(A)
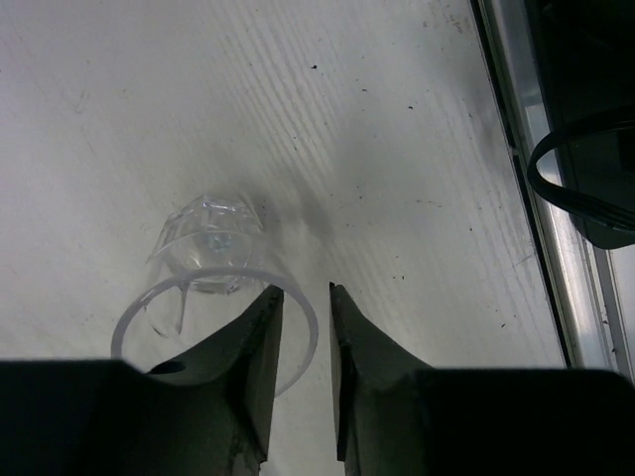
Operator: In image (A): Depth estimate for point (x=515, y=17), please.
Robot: 132 millimetres
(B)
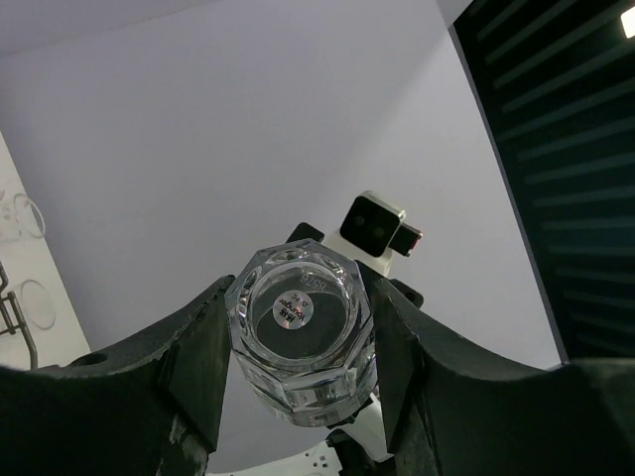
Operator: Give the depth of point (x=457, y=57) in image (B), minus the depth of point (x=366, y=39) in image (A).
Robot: 758 millimetres
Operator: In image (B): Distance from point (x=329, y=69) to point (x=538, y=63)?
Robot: 2081 millimetres
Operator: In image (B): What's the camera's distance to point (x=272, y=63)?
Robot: 818 millimetres
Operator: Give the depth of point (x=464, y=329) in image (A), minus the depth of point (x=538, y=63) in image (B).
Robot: -2129 millimetres
